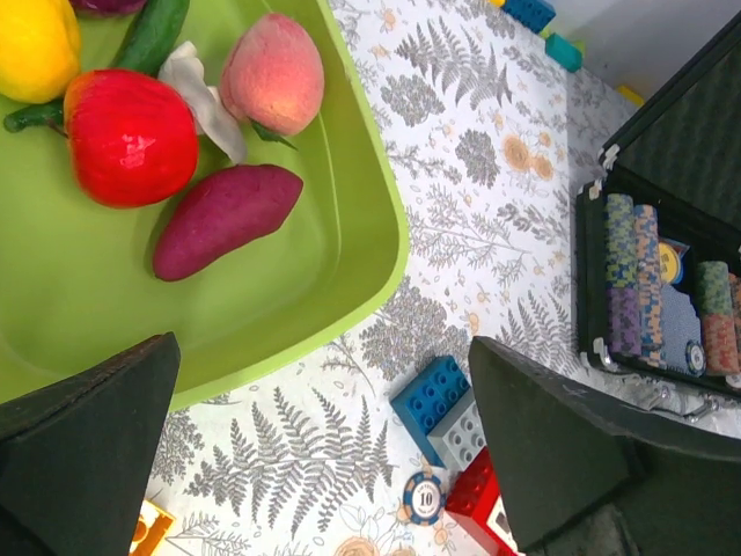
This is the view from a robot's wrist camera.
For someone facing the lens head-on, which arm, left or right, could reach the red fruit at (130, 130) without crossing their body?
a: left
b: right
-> b
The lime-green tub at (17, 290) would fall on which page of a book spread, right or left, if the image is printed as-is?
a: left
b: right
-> a
